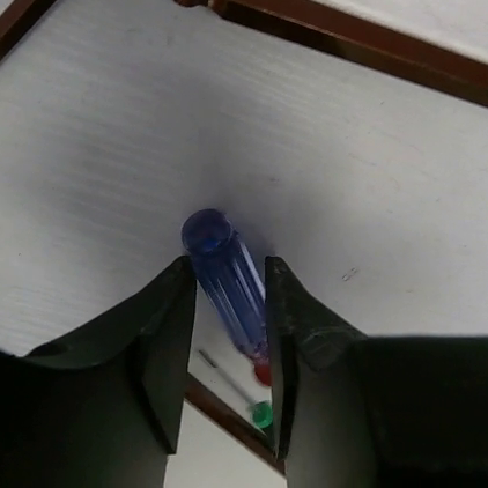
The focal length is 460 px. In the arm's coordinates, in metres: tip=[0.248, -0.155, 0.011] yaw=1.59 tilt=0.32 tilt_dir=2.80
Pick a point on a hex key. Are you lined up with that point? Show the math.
Hex key: at (256, 5)
Spot straight below the gripper: (229, 265)
Error right in the picture: about 0.008 m
Error up in the picture: about 0.080 m
Picture right, in the arm's axes = (cos(yaw), sin(yaw)) = (cos(1.59), sin(1.59)) = (-0.019, 1.000)
Picture up, in the arm's axes = (-sin(yaw), cos(yaw)) = (-1.000, -0.019)
Move = error right * picture right + error up * picture up = 0.008 * (-0.019, 1.000) + 0.080 * (-1.000, -0.019) = (-0.080, 0.006) m
Goal = tip + move = (0.248, -0.155) + (-0.080, 0.006) = (0.168, -0.149) m
Distance to move = sqrt((-0.080)^2 + 0.006^2) = 0.080 m
Lined up (within 0.02 m)? 0.080 >= 0.02, so no
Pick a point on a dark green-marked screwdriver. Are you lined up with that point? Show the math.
Dark green-marked screwdriver: at (260, 409)
Spot straight below the gripper: (229, 265)
Error right in the picture: about 0.012 m
Error up in the picture: about -0.086 m
Picture right, in the arm's axes = (cos(yaw), sin(yaw)) = (cos(1.59), sin(1.59)) = (-0.019, 1.000)
Picture up, in the arm's axes = (-sin(yaw), cos(yaw)) = (-1.000, -0.019)
Move = error right * picture right + error up * picture up = 0.012 * (-0.019, 1.000) + (-0.086) * (-1.000, -0.019) = (0.086, 0.014) m
Goal = tip + move = (0.248, -0.155) + (0.086, 0.014) = (0.334, -0.141) m
Distance to move = sqrt(0.086^2 + 0.014^2) = 0.087 m
Lined up (within 0.02 m)? 0.087 >= 0.02, so no
